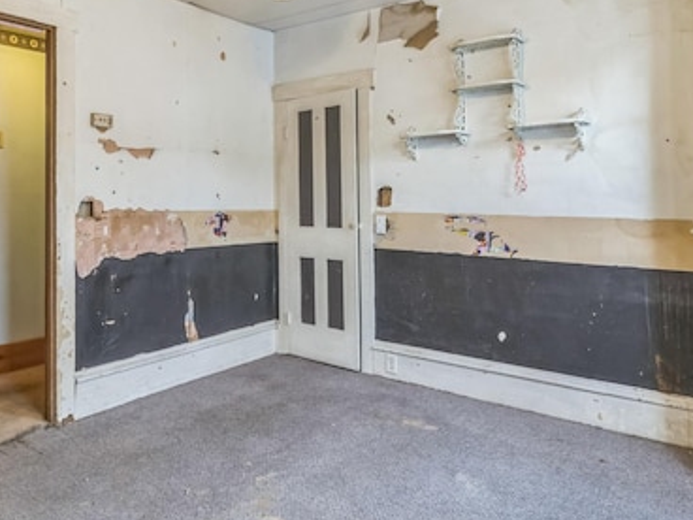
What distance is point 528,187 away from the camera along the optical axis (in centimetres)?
330

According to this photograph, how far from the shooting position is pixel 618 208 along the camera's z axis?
307cm

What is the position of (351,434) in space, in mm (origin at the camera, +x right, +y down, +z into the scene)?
(8, 874, 2966)

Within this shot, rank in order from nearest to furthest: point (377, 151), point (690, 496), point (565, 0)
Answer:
point (690, 496) < point (565, 0) < point (377, 151)

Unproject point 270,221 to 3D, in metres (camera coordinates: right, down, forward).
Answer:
(-0.60, -0.30, 4.25)

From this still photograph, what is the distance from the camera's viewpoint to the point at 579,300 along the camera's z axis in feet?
10.6

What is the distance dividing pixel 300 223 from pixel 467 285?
1327 millimetres

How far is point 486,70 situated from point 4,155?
11.0 feet

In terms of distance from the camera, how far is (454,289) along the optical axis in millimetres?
3597

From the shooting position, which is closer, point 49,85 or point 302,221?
point 49,85

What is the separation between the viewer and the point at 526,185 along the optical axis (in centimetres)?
330

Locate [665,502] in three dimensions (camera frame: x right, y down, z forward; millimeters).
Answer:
(1242, 941, 2471)

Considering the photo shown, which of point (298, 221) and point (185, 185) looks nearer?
point (185, 185)

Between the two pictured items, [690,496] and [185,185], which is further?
[185,185]

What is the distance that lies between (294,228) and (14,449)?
229 centimetres

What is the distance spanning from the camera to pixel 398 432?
119 inches

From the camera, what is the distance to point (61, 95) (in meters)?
2.79

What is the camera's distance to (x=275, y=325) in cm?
434

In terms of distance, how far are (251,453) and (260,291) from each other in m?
1.66

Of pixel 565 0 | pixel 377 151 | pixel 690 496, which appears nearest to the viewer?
pixel 690 496

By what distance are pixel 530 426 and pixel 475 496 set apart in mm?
862

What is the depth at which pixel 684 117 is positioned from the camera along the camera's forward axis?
286 cm

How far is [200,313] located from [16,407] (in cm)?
121
